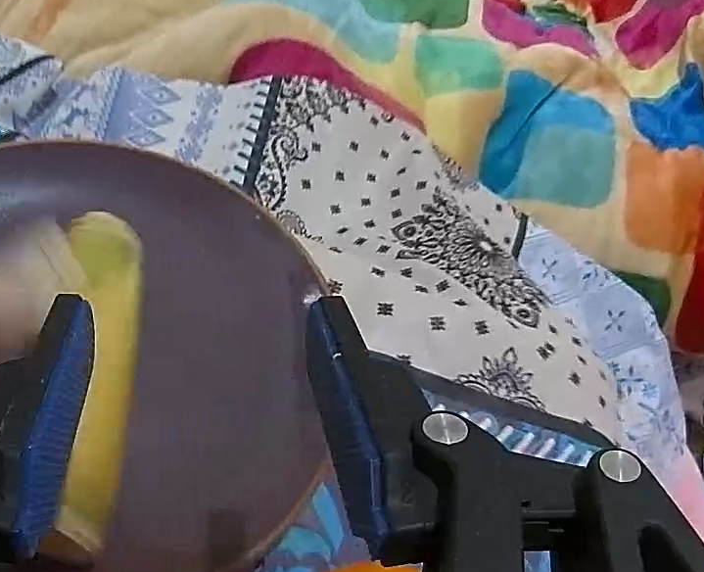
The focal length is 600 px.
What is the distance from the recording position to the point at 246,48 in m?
0.376

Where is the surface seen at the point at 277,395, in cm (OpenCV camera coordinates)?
(-2.3, 3.6, 19.9)

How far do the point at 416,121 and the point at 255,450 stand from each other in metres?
0.289

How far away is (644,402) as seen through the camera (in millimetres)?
422

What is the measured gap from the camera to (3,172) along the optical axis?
217mm

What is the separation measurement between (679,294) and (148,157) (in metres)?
0.416

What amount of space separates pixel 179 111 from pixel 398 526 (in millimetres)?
351

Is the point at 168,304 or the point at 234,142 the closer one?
the point at 168,304

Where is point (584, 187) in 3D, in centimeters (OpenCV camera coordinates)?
(18.6, -6.8, 45.1)

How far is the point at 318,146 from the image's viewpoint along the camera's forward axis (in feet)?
1.155

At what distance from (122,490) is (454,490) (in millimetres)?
128

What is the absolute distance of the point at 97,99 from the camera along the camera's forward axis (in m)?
0.362

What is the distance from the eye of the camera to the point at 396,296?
25.1 centimetres

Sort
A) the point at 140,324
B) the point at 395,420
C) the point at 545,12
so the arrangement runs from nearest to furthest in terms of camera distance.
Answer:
1. the point at 395,420
2. the point at 140,324
3. the point at 545,12

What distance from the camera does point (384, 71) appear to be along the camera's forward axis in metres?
0.435

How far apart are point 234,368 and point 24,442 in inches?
5.15

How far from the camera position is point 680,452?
1.451 ft

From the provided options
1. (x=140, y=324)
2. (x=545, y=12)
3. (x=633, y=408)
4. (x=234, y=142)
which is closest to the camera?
(x=140, y=324)

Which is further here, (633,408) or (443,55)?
(443,55)

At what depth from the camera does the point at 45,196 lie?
0.731ft

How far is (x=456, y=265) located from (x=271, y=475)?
0.535 ft

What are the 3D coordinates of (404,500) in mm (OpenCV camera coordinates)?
(8, 27, 75)

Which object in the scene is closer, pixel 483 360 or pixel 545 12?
pixel 483 360
